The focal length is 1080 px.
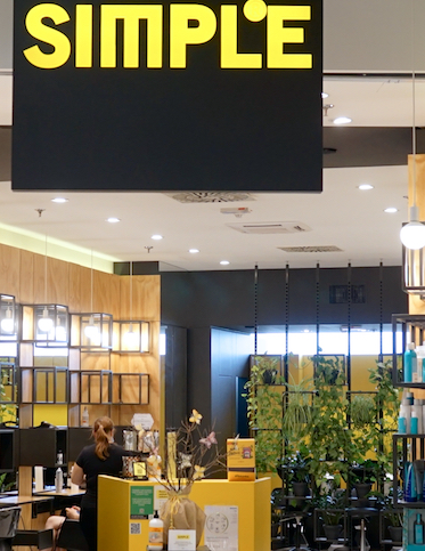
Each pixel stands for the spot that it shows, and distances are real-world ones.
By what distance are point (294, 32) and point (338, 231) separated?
27.5 ft

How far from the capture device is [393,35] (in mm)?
5854

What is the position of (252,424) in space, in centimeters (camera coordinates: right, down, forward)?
(51, 189, 1369)

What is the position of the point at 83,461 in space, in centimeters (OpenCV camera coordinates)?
(-109, 157, 907)

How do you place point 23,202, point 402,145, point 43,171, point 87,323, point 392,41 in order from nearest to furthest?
1. point 43,171
2. point 392,41
3. point 402,145
4. point 23,202
5. point 87,323

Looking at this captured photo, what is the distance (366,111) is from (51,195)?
14.0ft

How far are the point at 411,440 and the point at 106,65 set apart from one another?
10.2 ft

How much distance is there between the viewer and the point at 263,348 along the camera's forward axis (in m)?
17.1

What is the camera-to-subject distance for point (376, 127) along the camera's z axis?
7869 mm

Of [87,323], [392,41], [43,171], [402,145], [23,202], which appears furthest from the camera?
[87,323]

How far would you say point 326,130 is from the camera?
8398 mm

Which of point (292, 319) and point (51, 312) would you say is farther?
point (292, 319)

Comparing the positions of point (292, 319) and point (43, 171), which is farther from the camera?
point (292, 319)

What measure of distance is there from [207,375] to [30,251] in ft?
15.8

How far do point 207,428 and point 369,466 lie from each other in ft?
12.7

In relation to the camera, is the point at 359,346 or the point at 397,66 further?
the point at 359,346

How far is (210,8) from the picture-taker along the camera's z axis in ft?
14.4

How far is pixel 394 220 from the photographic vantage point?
11975 mm

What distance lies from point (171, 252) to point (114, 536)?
7.86 m

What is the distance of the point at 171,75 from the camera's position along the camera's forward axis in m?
4.35

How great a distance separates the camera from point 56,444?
10634mm

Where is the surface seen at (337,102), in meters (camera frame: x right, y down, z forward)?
(0.77, -1.06, 6.77)

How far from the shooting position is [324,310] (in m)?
16.1
